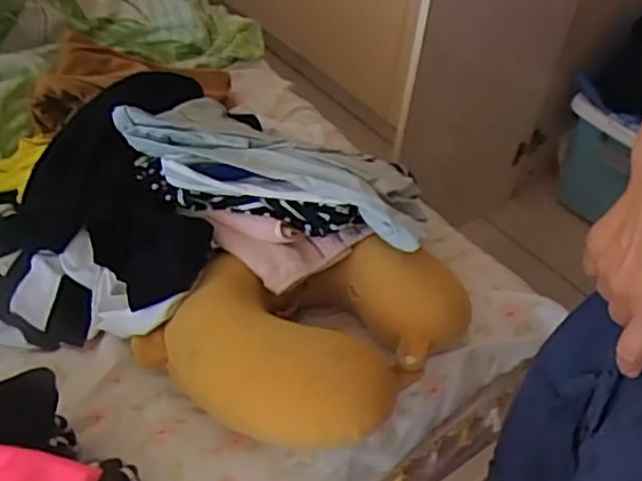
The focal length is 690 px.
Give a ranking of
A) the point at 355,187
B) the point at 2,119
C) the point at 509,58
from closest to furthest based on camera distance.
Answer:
1. the point at 355,187
2. the point at 2,119
3. the point at 509,58

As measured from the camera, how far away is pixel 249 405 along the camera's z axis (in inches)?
22.27

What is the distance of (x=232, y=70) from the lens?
1.061m

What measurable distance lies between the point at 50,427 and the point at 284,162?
0.303 m

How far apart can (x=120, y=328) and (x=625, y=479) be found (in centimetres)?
45.5

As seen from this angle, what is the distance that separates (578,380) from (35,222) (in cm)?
53.7

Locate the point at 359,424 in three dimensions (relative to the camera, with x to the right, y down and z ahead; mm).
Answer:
(31, 149, 560)

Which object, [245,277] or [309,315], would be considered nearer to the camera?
[245,277]

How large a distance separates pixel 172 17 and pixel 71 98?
28.7 cm

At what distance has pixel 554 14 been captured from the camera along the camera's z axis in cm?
125.9

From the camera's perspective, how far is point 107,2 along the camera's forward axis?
1.036 metres

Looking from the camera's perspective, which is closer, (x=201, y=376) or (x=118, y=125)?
(x=201, y=376)

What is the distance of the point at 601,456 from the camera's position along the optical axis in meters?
0.493

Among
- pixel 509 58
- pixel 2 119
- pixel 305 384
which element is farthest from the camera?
pixel 509 58

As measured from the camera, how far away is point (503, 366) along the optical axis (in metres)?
0.746

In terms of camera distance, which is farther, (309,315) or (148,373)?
(309,315)

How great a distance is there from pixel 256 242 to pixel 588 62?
106.3 centimetres

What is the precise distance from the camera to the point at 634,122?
1.358 meters

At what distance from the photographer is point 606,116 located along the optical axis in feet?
4.364

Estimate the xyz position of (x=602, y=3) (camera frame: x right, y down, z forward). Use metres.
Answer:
(0.552, -0.464, 1.344)

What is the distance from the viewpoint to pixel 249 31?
109.2 centimetres

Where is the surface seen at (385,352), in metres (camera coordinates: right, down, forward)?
(0.065, 0.112, 0.685)

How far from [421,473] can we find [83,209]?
0.467 meters
